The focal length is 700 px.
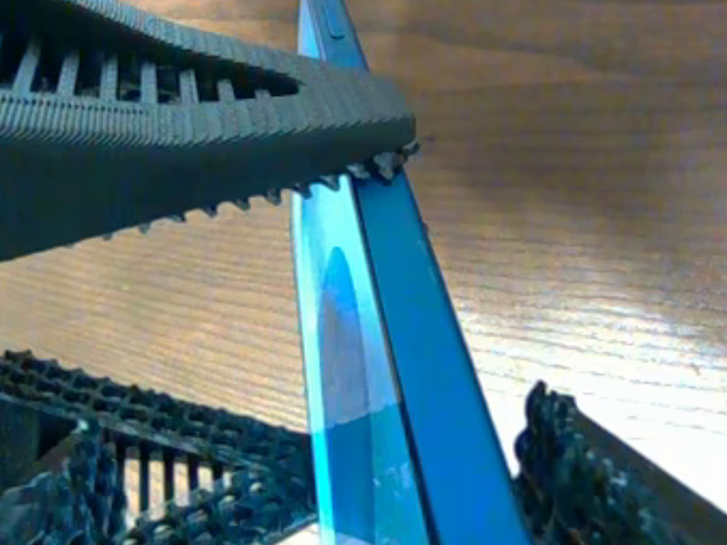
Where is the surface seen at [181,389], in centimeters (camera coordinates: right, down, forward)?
(-7.4, 4.7, 28.0)

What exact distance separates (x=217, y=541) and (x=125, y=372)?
0.188m

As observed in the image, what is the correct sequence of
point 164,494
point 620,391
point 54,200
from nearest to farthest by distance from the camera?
point 54,200 < point 164,494 < point 620,391

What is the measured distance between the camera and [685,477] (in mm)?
189

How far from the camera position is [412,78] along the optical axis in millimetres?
231

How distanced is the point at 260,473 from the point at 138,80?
0.083 m

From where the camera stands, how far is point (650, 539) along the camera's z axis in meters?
0.069

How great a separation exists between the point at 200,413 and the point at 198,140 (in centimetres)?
9.2

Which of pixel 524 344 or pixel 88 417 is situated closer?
pixel 88 417

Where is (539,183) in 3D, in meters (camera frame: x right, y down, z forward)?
(0.051, -0.026, 0.209)

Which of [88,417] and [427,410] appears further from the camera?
[88,417]

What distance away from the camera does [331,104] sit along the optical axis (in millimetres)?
84

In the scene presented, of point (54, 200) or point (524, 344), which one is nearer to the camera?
point (54, 200)

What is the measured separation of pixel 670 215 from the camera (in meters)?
0.192

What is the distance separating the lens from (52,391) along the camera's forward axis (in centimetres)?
14.8

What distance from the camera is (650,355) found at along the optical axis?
0.194 m

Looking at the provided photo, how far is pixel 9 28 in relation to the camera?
8.3 cm

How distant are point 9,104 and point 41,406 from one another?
10.0 centimetres

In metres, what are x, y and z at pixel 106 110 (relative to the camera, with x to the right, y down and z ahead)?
(-0.026, -0.016, 0.066)

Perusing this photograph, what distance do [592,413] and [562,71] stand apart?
3.83 inches

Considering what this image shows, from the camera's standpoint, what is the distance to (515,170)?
212 mm

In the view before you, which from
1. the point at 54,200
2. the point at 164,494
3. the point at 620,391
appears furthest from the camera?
the point at 620,391

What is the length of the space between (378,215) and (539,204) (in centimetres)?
13.9
